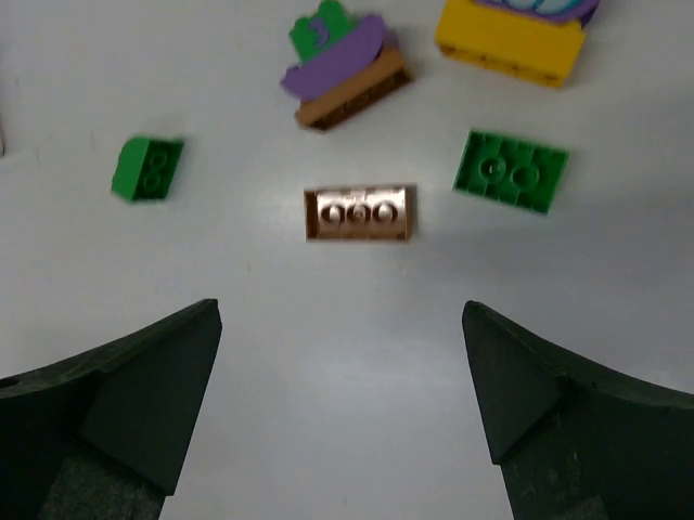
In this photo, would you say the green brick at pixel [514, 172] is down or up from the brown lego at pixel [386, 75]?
down
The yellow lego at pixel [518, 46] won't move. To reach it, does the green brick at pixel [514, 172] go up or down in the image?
up
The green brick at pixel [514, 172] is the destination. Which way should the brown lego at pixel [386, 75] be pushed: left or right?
right
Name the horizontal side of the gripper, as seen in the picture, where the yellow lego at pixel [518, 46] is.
right
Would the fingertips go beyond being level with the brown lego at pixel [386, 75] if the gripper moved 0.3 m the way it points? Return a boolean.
true
